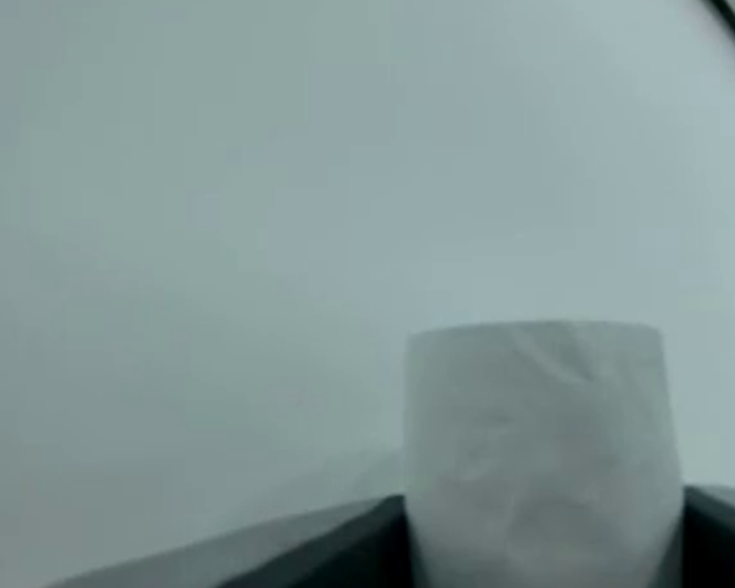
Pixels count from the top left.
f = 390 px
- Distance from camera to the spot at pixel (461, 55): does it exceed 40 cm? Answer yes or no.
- no
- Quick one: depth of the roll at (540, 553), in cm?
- About 7.1 cm from the camera.
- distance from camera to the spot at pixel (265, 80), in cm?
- I'd estimate 17.5 cm.
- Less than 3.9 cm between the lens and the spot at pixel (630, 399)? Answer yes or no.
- no
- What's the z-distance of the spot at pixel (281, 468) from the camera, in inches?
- The depth is 5.5 in.
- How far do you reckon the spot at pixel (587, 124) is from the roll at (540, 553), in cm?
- The distance is about 31.8 cm.
